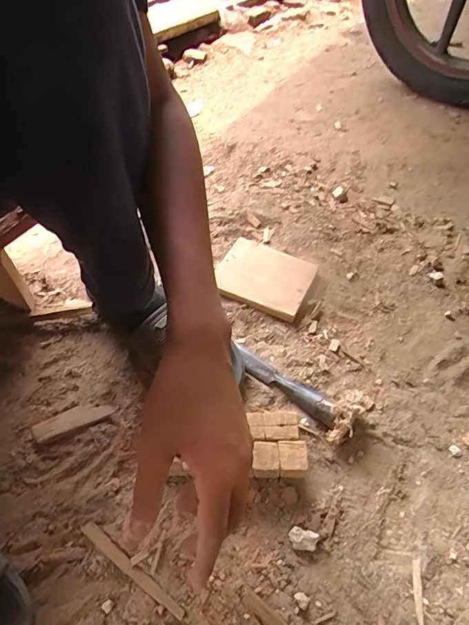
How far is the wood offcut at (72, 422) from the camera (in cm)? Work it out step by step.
Edge pixels: (34, 440), (111, 406)
Physical size ≈ 10.0 cm
Apparent size = √((111 - 34)² + (440 - 406)²) = 84 px
Focal length ≈ 400 px
Distance from the camera = focal length · physical size / apparent size = 400 · 10.0 / 84 = 47.6 cm
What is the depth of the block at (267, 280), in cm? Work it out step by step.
Edge pixels: (217, 264), (306, 301)
Physical size ≈ 14.8 cm
Apparent size = √((306 - 217)² + (301 - 264)²) = 96 px
Distance from the camera = focal length · physical size / apparent size = 400 · 14.8 / 96 = 61.7 cm
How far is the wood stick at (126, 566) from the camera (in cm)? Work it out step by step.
Edge pixels: (84, 525), (182, 620)
Physical size ≈ 13.6 cm
Apparent size = √((182 - 84)² + (620 - 525)²) = 136 px
Distance from the camera = focal length · physical size / apparent size = 400 · 13.6 / 136 = 40.0 cm
